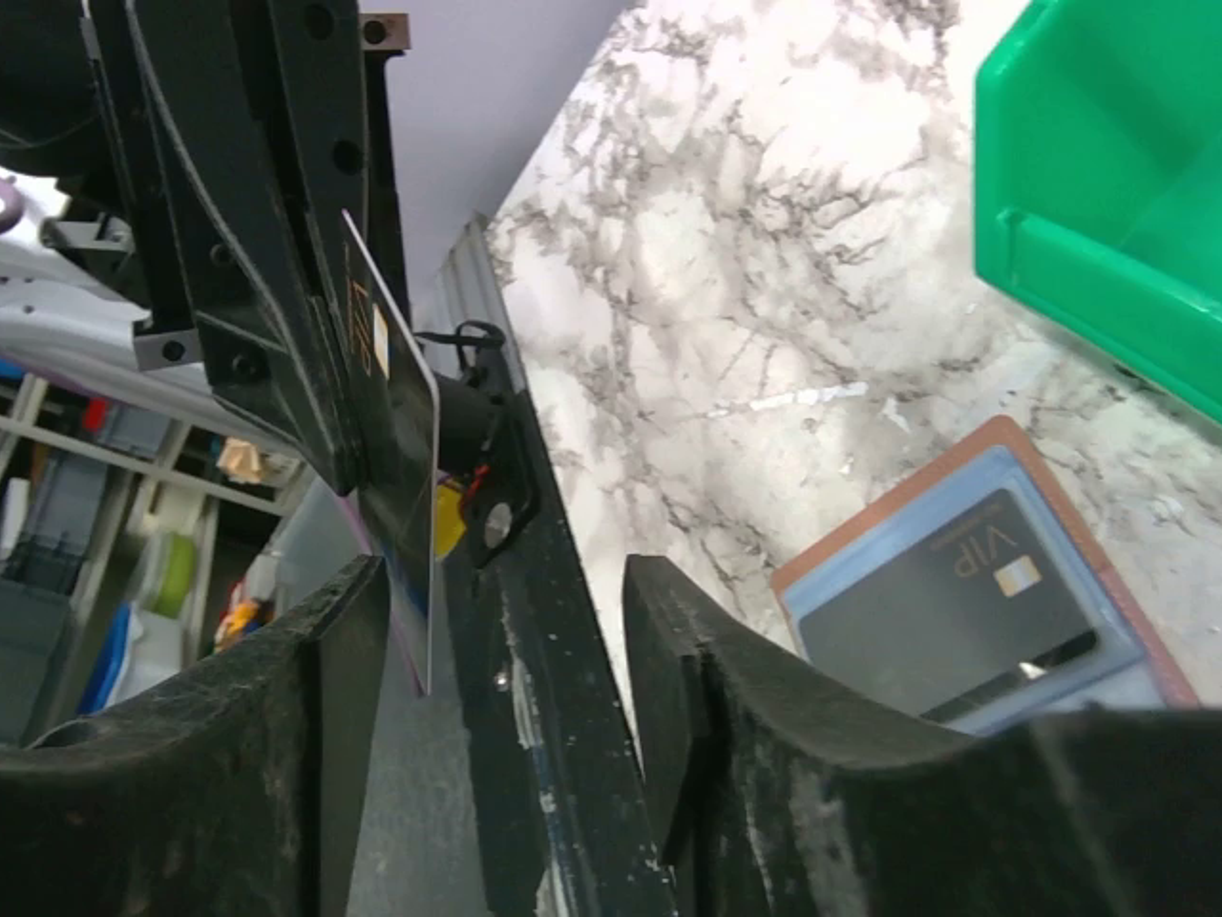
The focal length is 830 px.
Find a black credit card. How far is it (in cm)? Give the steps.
Location: (959, 619)
Edge pixels: (897, 556), (989, 699)
Size in the image = sqrt((989 - 897)^2 + (699 - 556)^2) = 170 px
Real size: about 5.2 cm
Depth = focal length * real size / size in the image = 830 * 5.2 / 170 = 25.4 cm
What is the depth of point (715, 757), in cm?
7.7
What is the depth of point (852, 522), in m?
0.297
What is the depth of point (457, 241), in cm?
79.9
